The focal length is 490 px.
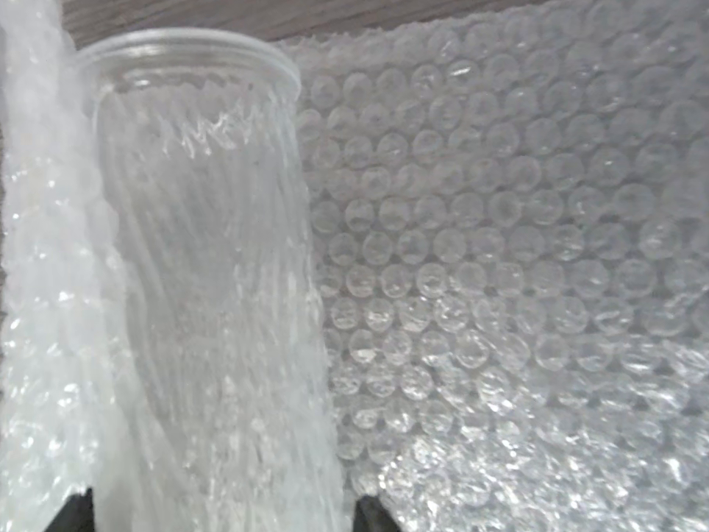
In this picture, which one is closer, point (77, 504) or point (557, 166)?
point (77, 504)

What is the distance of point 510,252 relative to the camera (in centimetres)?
15.7

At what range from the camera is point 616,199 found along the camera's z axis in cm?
15.6

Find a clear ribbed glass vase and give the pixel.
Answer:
(207,252)

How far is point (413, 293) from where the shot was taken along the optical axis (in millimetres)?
159

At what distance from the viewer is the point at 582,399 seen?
0.517 ft

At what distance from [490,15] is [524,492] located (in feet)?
0.42

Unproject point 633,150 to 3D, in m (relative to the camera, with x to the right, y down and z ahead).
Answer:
(0.072, -0.030, 0.155)

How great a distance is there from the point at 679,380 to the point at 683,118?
0.211 ft

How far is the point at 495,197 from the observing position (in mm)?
157

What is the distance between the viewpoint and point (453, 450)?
0.523 ft

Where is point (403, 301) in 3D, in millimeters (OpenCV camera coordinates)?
(13, 10, 159)

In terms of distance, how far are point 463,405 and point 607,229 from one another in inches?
2.35

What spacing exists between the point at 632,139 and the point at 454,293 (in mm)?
60

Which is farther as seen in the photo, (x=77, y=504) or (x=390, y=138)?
(x=390, y=138)

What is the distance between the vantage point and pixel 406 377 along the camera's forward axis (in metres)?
0.16

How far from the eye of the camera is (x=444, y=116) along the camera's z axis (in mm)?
158
